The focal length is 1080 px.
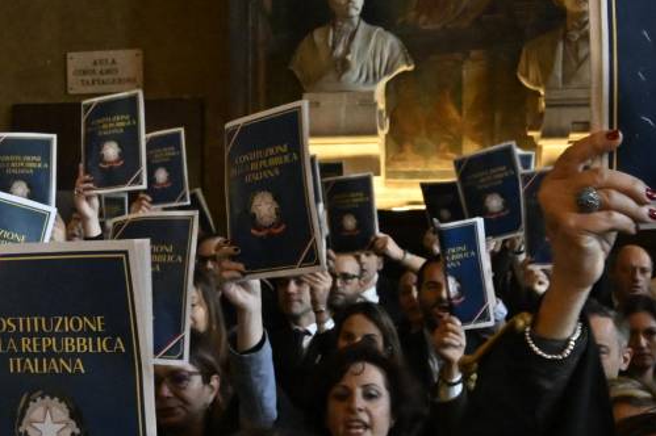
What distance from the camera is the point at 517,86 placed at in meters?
9.60

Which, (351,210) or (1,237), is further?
(351,210)

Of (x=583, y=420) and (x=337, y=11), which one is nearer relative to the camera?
(x=583, y=420)

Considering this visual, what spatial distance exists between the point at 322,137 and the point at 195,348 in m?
6.32

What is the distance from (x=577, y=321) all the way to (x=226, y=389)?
6.22ft

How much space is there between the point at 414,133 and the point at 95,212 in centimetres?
475

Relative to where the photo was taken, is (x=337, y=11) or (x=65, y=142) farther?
(x=65, y=142)

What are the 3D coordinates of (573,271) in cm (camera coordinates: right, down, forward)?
(29, 6, 130)

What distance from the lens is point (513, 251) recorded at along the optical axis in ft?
20.9

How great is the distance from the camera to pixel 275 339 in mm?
4772

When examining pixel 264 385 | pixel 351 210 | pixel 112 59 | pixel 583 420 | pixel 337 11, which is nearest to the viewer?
pixel 583 420

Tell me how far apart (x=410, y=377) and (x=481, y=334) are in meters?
1.28

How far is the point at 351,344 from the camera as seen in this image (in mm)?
3377

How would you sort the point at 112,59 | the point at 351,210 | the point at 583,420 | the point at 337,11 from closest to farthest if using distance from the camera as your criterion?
the point at 583,420
the point at 351,210
the point at 337,11
the point at 112,59

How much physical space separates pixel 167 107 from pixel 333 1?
2549 mm

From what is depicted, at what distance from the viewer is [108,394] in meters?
1.57

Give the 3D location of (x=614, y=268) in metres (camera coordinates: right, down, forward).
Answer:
(1.21, 0.22, 4.71)

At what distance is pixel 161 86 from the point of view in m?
11.5

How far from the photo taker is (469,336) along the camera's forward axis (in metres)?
4.68

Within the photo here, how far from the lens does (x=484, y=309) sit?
438 cm

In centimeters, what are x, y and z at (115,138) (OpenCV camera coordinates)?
(-111, -41, 561)

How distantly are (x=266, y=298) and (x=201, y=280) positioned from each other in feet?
7.35

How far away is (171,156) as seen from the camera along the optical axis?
6044mm
